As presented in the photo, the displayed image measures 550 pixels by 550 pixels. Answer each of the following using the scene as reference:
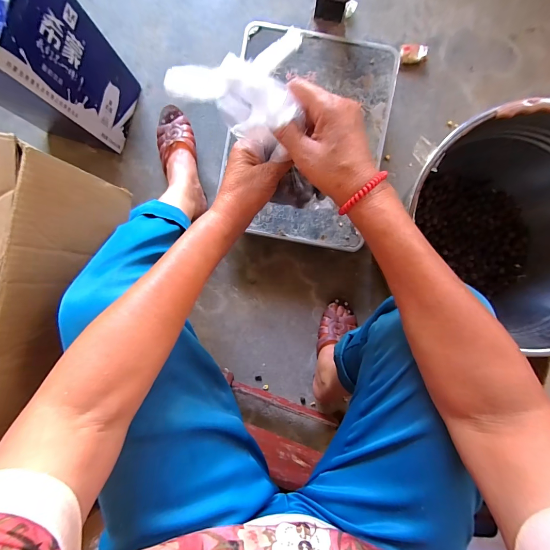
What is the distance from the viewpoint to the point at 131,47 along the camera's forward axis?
2.208ft

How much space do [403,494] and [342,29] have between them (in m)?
0.824

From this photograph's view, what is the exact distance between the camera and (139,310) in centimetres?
25.1

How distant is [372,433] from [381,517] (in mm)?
76

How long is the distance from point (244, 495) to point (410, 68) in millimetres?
882

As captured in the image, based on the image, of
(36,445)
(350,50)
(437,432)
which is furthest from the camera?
(350,50)

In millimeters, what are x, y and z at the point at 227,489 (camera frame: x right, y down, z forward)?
(-53, 242, 328)

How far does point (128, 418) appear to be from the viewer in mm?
255

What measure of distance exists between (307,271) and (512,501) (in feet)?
1.757

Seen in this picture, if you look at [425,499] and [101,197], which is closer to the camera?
[425,499]

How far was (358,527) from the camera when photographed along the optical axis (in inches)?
12.04

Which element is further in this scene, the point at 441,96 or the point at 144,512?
the point at 441,96

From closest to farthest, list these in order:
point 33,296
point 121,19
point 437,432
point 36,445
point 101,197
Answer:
1. point 36,445
2. point 437,432
3. point 33,296
4. point 101,197
5. point 121,19

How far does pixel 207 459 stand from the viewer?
1.052 ft

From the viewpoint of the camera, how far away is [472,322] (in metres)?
0.223

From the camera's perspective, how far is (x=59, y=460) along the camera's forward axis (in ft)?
0.620

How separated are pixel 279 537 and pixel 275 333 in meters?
0.471

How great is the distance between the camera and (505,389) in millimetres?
215

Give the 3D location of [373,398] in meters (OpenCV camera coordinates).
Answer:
(0.110, 0.139, 0.327)

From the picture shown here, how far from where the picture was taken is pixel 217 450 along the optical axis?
0.329 metres

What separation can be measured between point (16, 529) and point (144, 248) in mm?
266

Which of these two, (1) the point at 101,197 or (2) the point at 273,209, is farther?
(2) the point at 273,209

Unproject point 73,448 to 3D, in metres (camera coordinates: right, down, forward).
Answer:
(-0.137, 0.118, 0.197)
